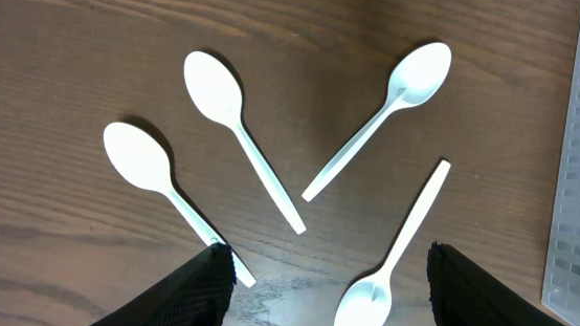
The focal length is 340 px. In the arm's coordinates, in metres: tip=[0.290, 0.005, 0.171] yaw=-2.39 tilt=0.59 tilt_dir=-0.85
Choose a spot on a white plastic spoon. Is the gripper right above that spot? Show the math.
White plastic spoon: pixel (214, 89)
Spot straight below the gripper: (320, 213)
Gap right in the picture ≈ -0.089 m
Gap up in the picture ≈ 0.098 m
Picture right, in the arm's axes = (cos(yaw), sin(yaw)) = (cos(-2.39), sin(-2.39)) = (-0.731, -0.683)
Picture up, in the arm's axes = (-sin(yaw), cos(yaw)) = (0.683, -0.731)
Move = gap right × picture right + gap up × picture up = -0.089 × (-0.731, -0.683) + 0.098 × (0.683, -0.731) = (0.132, -0.011) m
Target = tip + move = (0.290, 0.005) + (0.132, -0.011) = (0.422, -0.006) m
Distance to move = √(0.132² + (-0.011)²) = 0.132 m
Lined up (within 0.02 m)? 0.132 ≥ 0.02, so no
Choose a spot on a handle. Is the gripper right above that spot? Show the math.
Handle: pixel (265, 172)
Spot straight below the gripper: (320, 213)
Gap right in the picture ≈ -0.046 m
Gap up in the picture ≈ 0.032 m
Picture right, in the arm's axes = (cos(yaw), sin(yaw)) = (cos(-2.39), sin(-2.39)) = (-0.731, -0.683)
Picture up, in the arm's axes = (-sin(yaw), cos(yaw)) = (0.683, -0.731)
Move = gap right × picture right + gap up × picture up = -0.046 × (-0.731, -0.683) + 0.032 × (0.683, -0.731) = (0.055, 0.008) m
Target = tip + move = (0.290, 0.005) + (0.055, 0.008) = (0.345, 0.013) m
Distance to move = √(0.055² + 0.008²) = 0.056 m
Lined up (within 0.02 m)? 0.056 ≥ 0.02, so no
